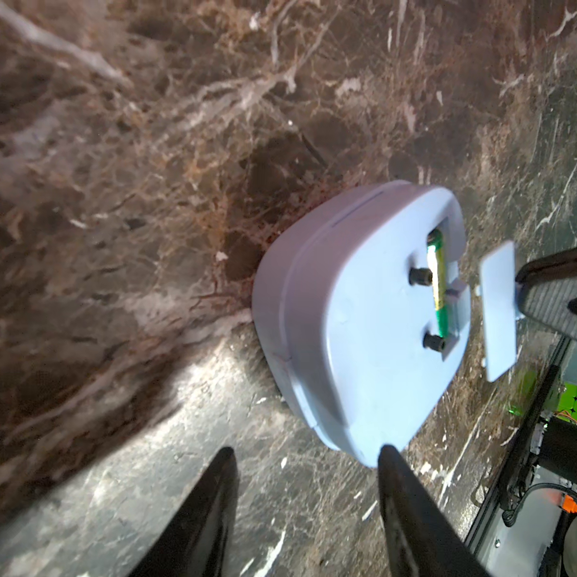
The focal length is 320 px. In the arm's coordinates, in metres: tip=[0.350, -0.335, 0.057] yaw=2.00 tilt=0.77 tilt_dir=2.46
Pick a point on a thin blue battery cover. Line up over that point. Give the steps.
Thin blue battery cover: at (499, 309)
Spot straight below the gripper: (240, 409)
Gap right in the image ≈ 0.070 m
Gap up in the image ≈ 0.036 m
Image right, in the arm's axes = (cos(yaw), sin(yaw)) = (cos(2.00), sin(2.00)) = (-0.416, 0.909)
Image up, in the arm's axes = (-sin(yaw), cos(yaw)) = (-0.909, -0.416)
Move = gap right × image right + gap up × image up = 0.070 × (-0.416, 0.909) + 0.036 × (-0.909, -0.416) = (-0.062, 0.049) m
New position = tip + move = (0.350, -0.335) + (-0.062, 0.049) = (0.288, -0.286) m
Length of the move = √((-0.062)² + 0.049²) = 0.079 m
Lined up to begin with (within 0.02 m)? 0.079 ≥ 0.02, so no
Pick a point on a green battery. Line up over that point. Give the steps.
Green battery: at (438, 280)
Spot straight below the gripper: (240, 409)
Gap right in the image ≈ 0.059 m
Gap up in the image ≈ 0.045 m
Image right, in the arm's axes = (cos(yaw), sin(yaw)) = (cos(2.00), sin(2.00)) = (-0.416, 0.909)
Image up, in the arm's axes = (-sin(yaw), cos(yaw)) = (-0.909, -0.416)
Move = gap right × image right + gap up × image up = 0.059 × (-0.416, 0.909) + 0.045 × (-0.909, -0.416) = (-0.065, 0.035) m
New position = tip + move = (0.350, -0.335) + (-0.065, 0.035) = (0.285, -0.300) m
Length of the move = √((-0.065)² + 0.035²) = 0.074 m
Lined up to begin with (within 0.02 m)? 0.074 ≥ 0.02, so no
